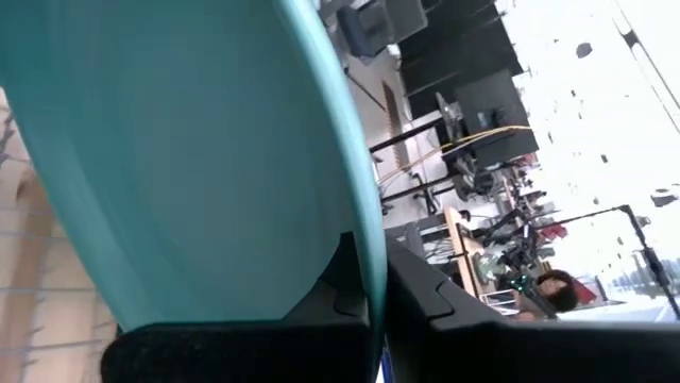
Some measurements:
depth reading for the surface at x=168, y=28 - 13.3 cm.
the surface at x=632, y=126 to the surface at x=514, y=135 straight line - 168.9 cm.
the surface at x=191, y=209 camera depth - 16.6 cm.
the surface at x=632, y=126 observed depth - 318.8 cm.
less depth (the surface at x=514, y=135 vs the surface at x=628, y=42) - The surface at x=514, y=135.
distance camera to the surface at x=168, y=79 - 14.5 cm.
